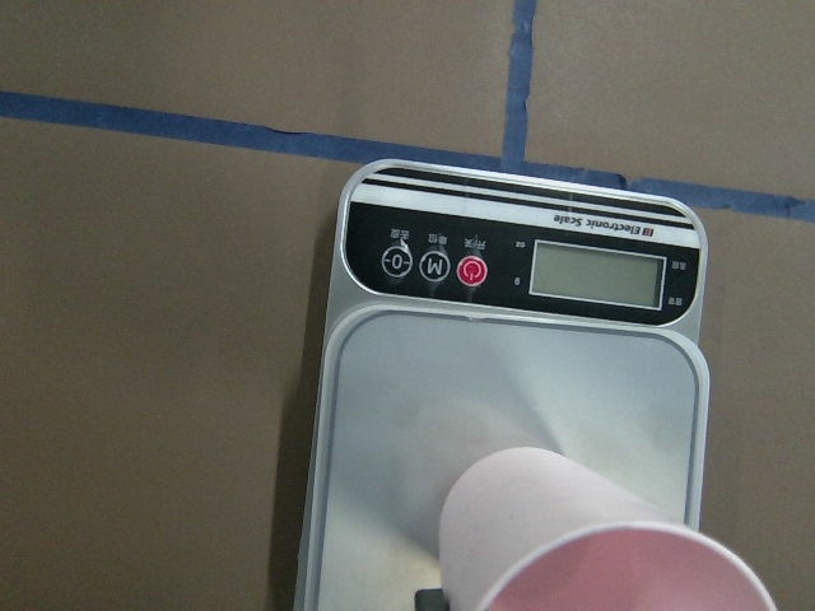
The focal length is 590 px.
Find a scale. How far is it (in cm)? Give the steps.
Pixel: (511, 311)
Opposite edges: (322, 382), (704, 425)
Size in pixels = sqrt((704 - 322)^2 + (425 - 382)^2) = 384 px
True size: about 14.2 cm
Distance = focal length * true size / size in pixels = 590 * 14.2 / 384 = 21.8 cm
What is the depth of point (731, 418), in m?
0.26
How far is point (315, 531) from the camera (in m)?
0.21
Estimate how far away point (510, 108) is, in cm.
24.9
